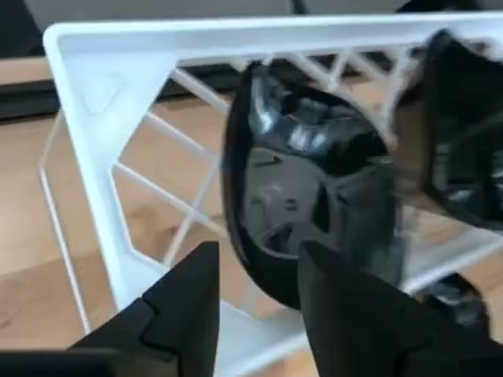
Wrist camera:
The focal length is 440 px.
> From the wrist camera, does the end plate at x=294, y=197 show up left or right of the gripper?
Right
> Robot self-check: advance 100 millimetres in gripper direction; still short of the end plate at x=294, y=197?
No
